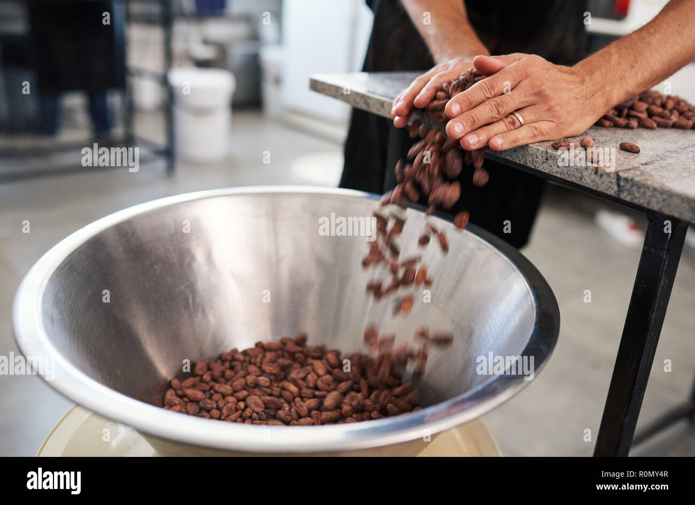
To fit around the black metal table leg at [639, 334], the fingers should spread 0.04 meters.
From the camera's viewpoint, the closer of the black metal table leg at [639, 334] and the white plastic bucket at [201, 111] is the black metal table leg.
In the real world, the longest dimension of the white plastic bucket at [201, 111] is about 0.34 meters.
